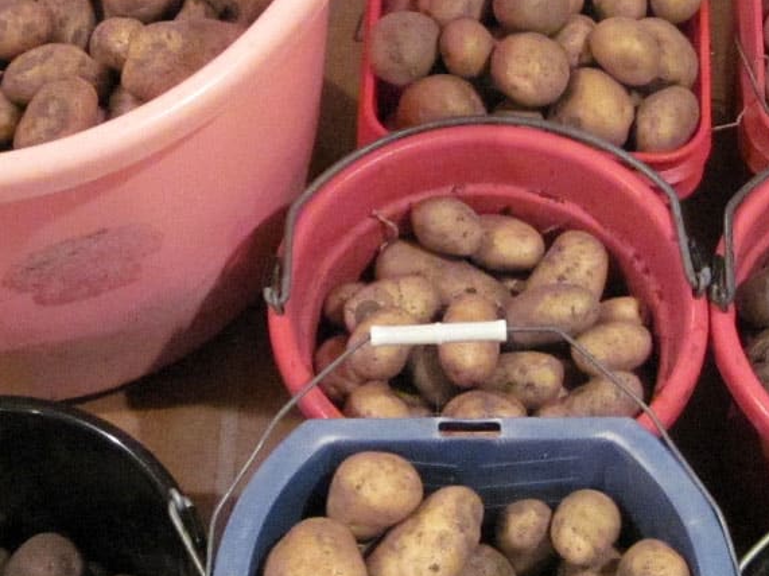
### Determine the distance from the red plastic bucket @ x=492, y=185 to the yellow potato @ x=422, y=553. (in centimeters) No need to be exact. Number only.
31

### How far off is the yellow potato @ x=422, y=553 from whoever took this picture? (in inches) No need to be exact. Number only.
50

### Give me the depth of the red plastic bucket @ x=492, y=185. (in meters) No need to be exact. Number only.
1.49

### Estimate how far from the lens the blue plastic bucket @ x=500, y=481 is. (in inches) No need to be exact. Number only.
53

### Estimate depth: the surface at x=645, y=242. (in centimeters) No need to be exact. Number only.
145

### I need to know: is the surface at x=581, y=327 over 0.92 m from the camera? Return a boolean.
true

